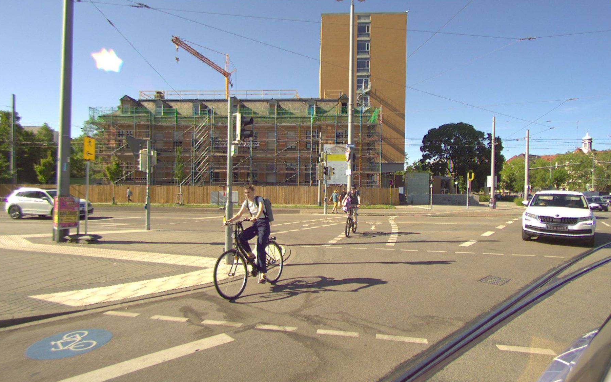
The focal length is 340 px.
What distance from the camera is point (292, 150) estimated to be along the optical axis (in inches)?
1741

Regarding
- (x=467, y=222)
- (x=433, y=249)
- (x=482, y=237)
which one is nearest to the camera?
(x=433, y=249)

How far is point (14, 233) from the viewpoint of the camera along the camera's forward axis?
35.0 feet

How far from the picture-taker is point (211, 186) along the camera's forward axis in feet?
127

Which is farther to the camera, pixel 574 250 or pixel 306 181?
pixel 306 181

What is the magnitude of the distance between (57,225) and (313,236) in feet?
25.5

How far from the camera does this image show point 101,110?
4352cm

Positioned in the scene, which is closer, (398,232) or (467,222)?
(398,232)

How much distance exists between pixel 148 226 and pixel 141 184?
2755 cm

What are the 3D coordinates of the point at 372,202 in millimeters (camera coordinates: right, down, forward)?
(7825, 1239, 39449)

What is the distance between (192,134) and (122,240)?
3763cm

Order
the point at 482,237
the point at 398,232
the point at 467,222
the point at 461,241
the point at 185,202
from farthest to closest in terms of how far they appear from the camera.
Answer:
the point at 185,202
the point at 467,222
the point at 398,232
the point at 482,237
the point at 461,241

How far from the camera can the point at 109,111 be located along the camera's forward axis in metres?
43.4

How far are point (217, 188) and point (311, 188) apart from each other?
10.8 metres

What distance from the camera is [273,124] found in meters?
44.6

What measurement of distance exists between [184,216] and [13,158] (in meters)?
36.8

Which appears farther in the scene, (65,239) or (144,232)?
(144,232)

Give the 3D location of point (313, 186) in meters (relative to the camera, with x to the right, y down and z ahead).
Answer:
(0.86, -0.53, 38.65)

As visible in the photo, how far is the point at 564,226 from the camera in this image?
10275 millimetres

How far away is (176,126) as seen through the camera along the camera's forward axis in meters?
45.1

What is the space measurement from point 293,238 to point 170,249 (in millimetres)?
4212

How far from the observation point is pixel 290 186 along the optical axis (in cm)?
3858

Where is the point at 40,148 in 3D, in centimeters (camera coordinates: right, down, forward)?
(-3654, -563, 4518)
